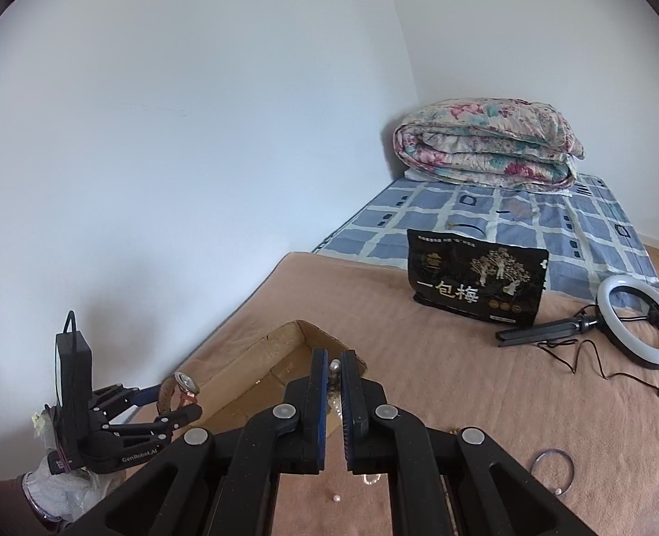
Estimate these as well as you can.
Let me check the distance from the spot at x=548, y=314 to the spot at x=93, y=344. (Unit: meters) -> Approximately 0.819 meters.
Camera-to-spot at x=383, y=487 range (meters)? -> Approximately 0.257 meters.
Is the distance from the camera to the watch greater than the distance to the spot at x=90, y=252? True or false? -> False.
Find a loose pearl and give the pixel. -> x=336, y=498
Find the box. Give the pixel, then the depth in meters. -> x=289, y=344, 0.462 meters
